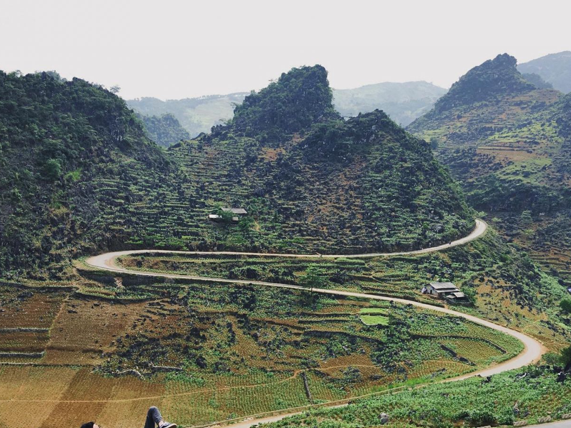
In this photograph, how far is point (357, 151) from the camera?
75498mm

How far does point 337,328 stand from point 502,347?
13.9m

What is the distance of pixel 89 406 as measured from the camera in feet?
100

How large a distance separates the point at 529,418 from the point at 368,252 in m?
38.4

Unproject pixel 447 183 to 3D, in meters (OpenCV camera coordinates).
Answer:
(26.28, -4.99, 72.29)

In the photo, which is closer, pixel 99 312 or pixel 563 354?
pixel 563 354

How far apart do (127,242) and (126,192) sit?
12.1 metres

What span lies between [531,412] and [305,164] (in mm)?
62029

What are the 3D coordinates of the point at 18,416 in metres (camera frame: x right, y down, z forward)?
(-16.43, 12.59, 29.00)

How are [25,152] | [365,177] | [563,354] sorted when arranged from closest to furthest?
[563,354]
[25,152]
[365,177]

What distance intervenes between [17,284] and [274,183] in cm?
3948

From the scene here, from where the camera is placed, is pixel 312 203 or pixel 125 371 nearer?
pixel 125 371

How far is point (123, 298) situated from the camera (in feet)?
141

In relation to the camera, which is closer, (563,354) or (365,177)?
(563,354)

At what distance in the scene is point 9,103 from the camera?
60796 mm

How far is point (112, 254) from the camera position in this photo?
5159 centimetres

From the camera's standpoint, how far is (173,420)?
2955 centimetres

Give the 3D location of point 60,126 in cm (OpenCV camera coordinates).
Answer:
(-3025, -1175, 6477)

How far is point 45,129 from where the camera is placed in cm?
6254

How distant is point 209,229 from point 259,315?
18.6 metres

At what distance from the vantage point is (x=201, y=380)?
34021 millimetres

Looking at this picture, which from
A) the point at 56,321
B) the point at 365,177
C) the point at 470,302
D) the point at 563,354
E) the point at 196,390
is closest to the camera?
the point at 563,354

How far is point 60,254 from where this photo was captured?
48.6 metres
